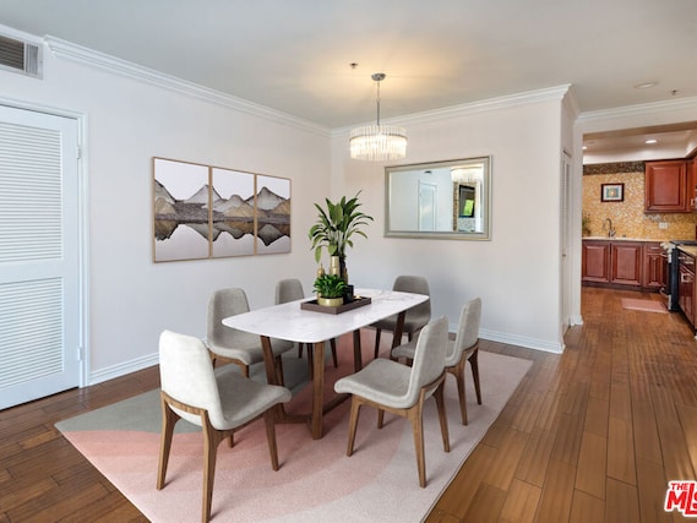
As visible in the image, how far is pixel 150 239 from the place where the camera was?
11.4 feet

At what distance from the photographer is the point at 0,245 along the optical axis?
8.67ft

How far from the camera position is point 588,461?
2.26 m

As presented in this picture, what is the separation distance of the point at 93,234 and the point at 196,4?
1.85m

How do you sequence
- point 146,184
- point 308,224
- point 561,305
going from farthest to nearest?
point 308,224
point 561,305
point 146,184

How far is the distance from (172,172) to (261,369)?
1.95 meters

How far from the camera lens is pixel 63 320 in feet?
9.73

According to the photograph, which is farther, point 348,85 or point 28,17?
point 348,85

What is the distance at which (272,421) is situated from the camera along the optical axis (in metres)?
2.04

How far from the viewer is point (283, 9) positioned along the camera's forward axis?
2.47 metres

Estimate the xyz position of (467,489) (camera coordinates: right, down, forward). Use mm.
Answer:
(576, 1110, 2002)

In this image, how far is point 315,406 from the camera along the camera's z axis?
238 cm

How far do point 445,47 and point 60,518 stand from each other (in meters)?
3.59

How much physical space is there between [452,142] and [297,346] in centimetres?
287

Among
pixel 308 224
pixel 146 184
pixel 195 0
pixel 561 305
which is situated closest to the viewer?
pixel 195 0

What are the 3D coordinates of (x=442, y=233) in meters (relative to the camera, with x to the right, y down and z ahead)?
(1.11, -0.33, 4.84)

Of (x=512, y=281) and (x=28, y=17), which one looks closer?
(x=28, y=17)

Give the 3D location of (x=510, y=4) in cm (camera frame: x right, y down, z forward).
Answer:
(96, -153, 245)

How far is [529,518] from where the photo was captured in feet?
5.96

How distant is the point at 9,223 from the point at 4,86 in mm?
914

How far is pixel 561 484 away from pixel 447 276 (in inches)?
116

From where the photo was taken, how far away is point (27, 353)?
9.19ft
